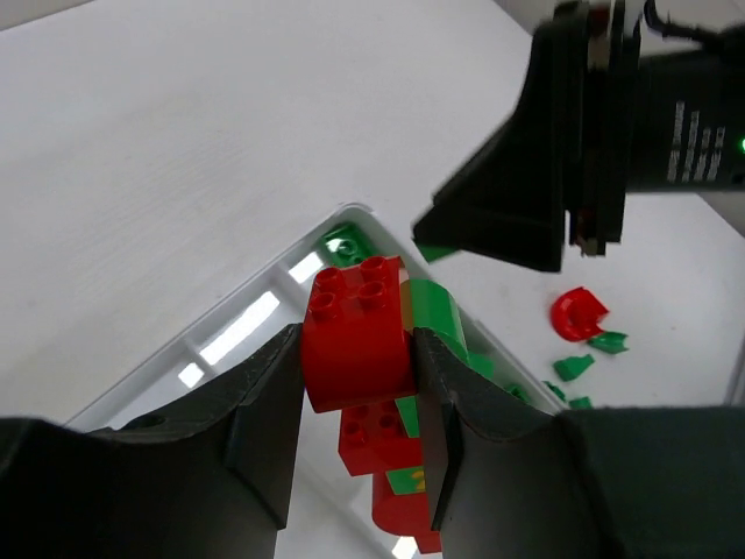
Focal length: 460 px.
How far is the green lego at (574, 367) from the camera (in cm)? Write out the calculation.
Real size ≈ 3.8 cm
Opposite edges: (556, 373), (594, 362)
Apparent size = sqrt((594 - 556)^2 + (373 - 362)^2) = 40 px
Depth = focal length * real size / apparent size = 460 * 3.8 / 40 = 43.7 cm
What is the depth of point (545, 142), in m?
0.181
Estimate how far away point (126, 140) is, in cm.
35.5
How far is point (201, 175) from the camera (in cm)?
36.7
